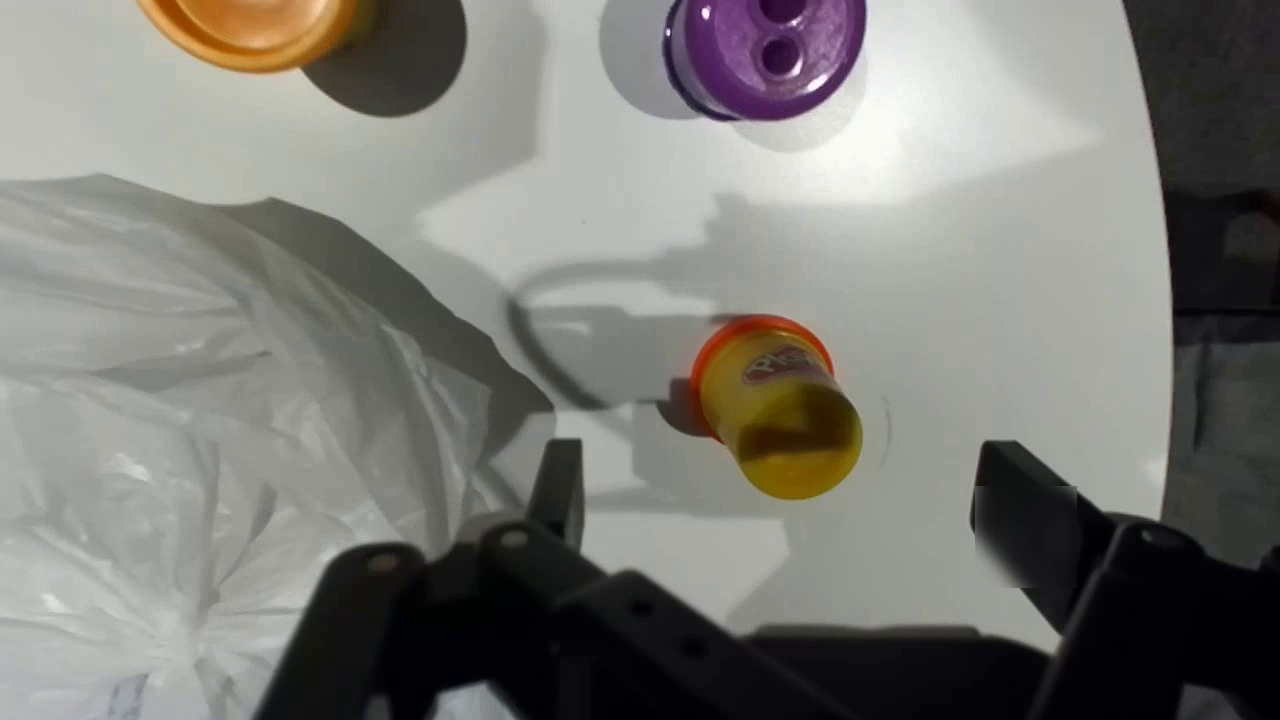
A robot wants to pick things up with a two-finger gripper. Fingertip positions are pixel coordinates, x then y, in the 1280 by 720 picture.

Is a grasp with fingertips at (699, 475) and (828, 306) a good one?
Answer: Yes

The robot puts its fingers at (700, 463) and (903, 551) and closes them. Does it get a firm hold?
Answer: No

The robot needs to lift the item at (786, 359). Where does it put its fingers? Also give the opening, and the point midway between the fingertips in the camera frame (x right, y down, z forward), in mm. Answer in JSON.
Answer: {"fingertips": [[693, 447], [851, 351]], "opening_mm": 61, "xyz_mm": [43, 12, 245]}

